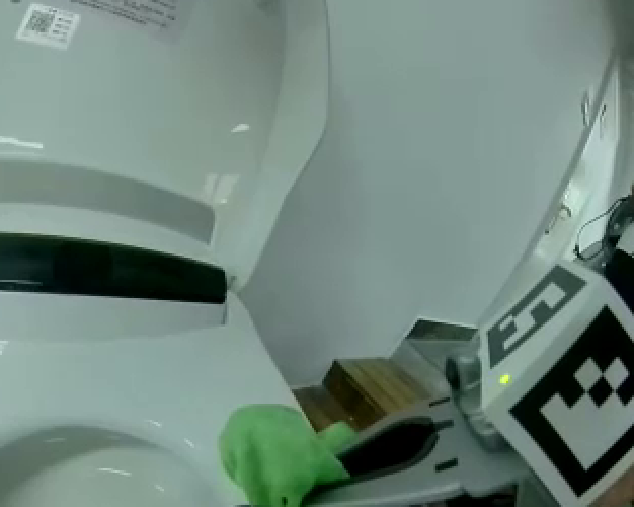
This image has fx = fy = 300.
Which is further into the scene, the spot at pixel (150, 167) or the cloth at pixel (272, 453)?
spot at pixel (150, 167)
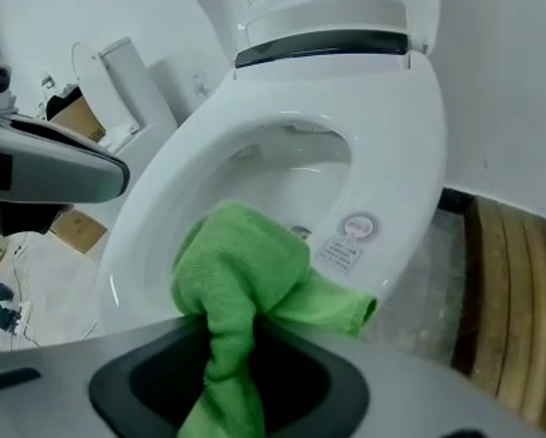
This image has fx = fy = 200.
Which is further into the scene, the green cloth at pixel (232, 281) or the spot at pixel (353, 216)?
spot at pixel (353, 216)
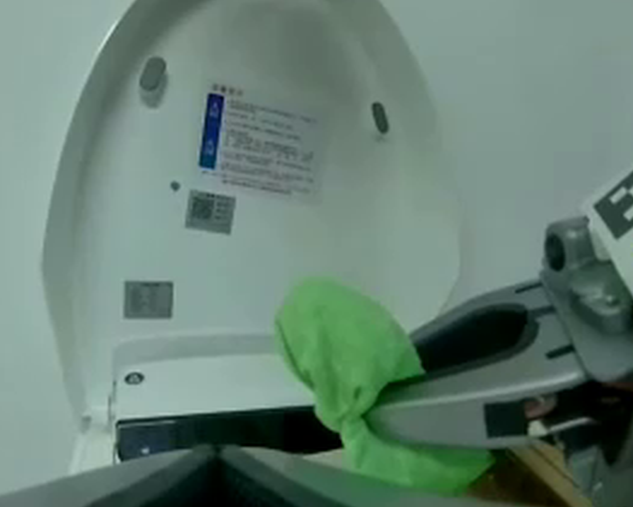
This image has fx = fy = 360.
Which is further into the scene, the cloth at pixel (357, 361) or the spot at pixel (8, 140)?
spot at pixel (8, 140)
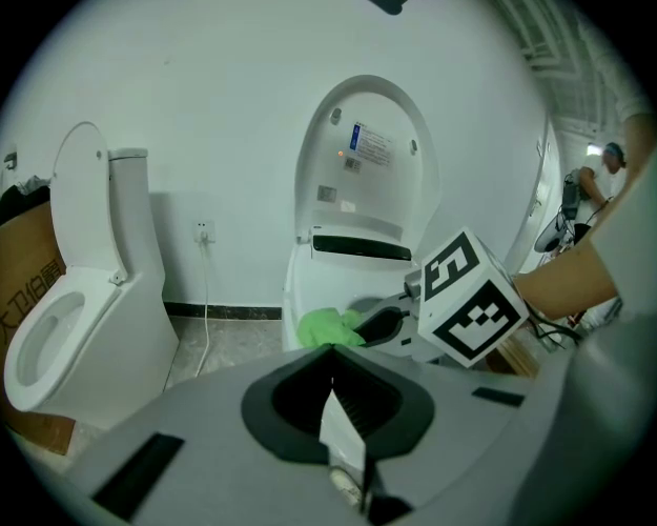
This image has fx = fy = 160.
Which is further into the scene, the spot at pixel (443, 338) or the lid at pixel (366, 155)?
lid at pixel (366, 155)
